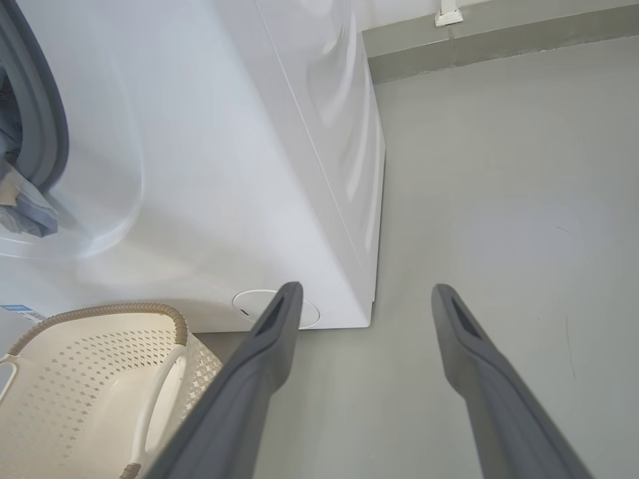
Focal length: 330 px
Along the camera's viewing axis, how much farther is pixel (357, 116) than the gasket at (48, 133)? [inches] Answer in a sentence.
Taking the gasket at (48, 133) as the reference, pixel (357, 116) is farther away by 6.1 inches.

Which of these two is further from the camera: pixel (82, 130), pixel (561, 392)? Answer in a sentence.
Of pixel (82, 130) and pixel (561, 392), the more distant from the viewpoint is pixel (561, 392).

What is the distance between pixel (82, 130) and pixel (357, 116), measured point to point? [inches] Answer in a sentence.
The straight-line distance between pixel (82, 130) and pixel (357, 116) is 11.5 inches.

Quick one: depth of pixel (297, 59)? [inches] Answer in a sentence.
The depth of pixel (297, 59) is 9.8 inches.

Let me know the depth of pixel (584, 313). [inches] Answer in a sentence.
Pixel (584, 313) has a depth from the camera of 13.4 inches.

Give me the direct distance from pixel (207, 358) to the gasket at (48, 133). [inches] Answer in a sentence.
Measured in 3D, the distance from pixel (207, 358) to the gasket at (48, 133) is 10.8 inches.

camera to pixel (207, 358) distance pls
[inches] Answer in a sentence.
Pixel (207, 358) is at a depth of 15.9 inches.

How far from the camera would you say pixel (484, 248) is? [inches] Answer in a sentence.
Pixel (484, 248) lies at roughly 17.5 inches from the camera.

